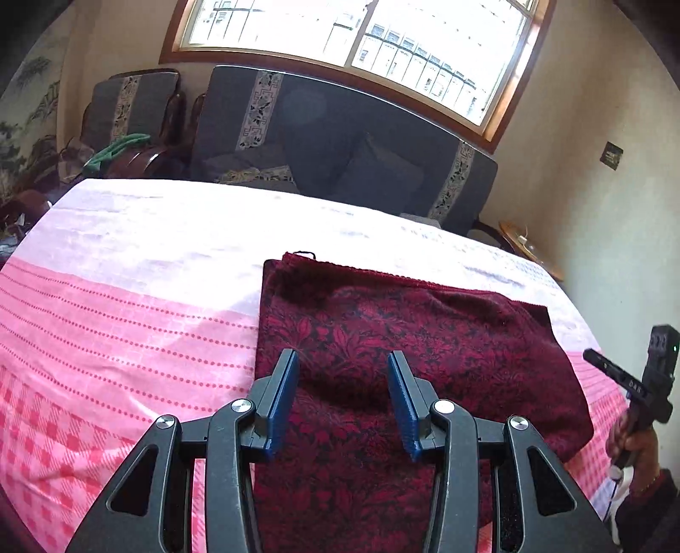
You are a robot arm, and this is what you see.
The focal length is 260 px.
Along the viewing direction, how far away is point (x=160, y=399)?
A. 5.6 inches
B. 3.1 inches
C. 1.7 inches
A

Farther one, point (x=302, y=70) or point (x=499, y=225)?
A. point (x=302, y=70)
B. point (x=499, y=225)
B

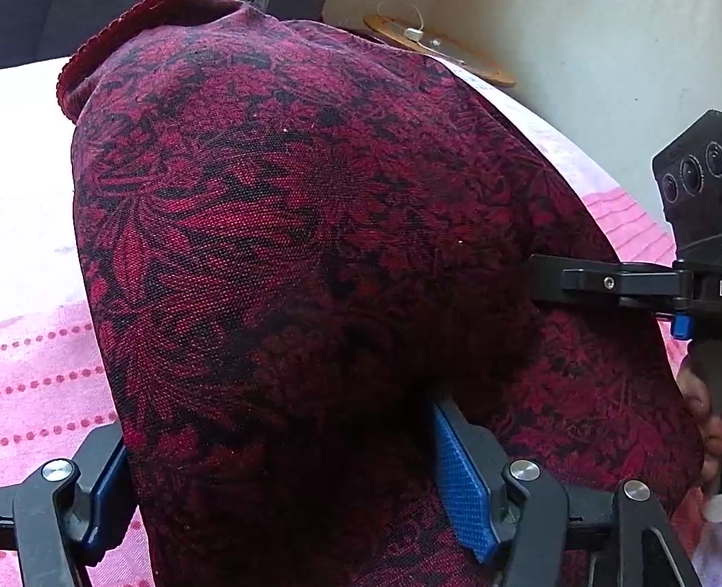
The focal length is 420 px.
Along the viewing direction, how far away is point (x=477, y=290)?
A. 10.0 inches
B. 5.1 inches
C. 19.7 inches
B

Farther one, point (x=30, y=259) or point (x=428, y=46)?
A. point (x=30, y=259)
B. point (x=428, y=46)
B

